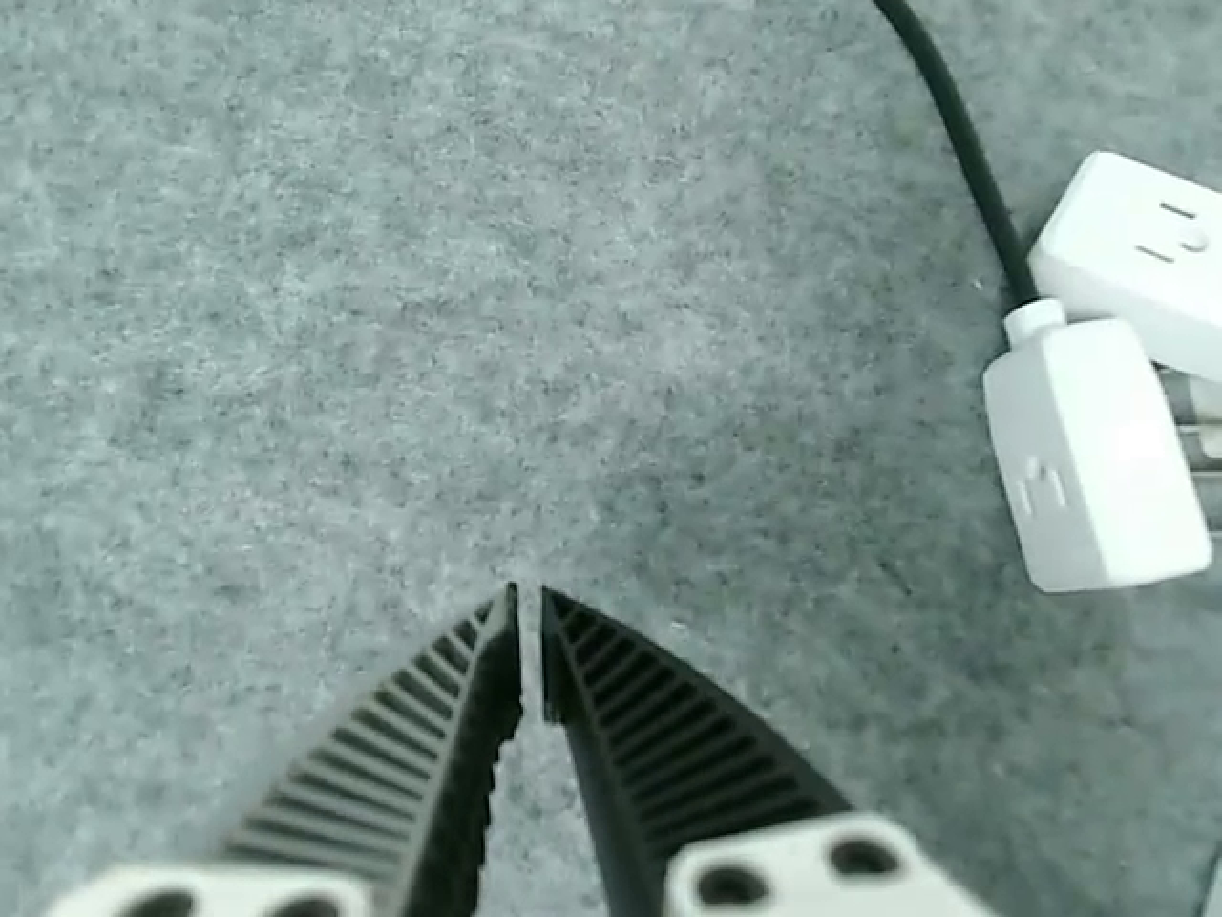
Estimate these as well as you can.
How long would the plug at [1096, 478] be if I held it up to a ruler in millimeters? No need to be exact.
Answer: 55 mm
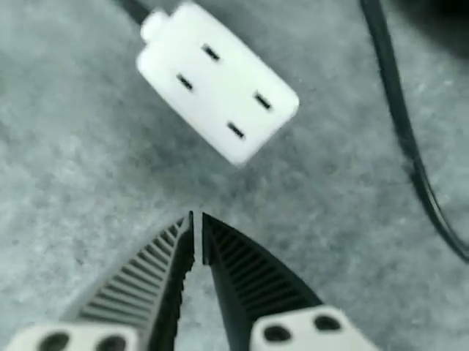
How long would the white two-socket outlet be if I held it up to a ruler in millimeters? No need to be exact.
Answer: 57 mm
